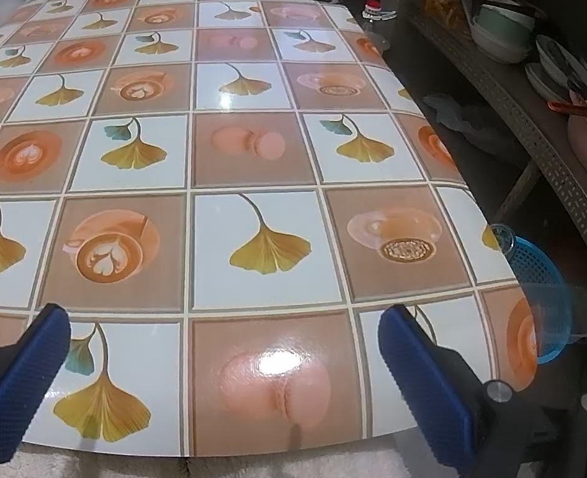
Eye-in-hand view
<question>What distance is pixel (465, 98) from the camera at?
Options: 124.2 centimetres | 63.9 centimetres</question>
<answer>124.2 centimetres</answer>
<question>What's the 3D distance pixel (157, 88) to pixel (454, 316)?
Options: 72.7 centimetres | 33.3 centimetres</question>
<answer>33.3 centimetres</answer>
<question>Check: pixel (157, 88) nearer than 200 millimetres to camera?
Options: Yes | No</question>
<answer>No</answer>
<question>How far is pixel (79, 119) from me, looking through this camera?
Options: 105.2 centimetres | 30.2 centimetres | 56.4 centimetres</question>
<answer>30.2 centimetres</answer>
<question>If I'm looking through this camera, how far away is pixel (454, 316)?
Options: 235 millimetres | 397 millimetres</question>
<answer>235 millimetres</answer>
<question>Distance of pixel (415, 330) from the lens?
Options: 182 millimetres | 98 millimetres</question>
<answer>98 millimetres</answer>
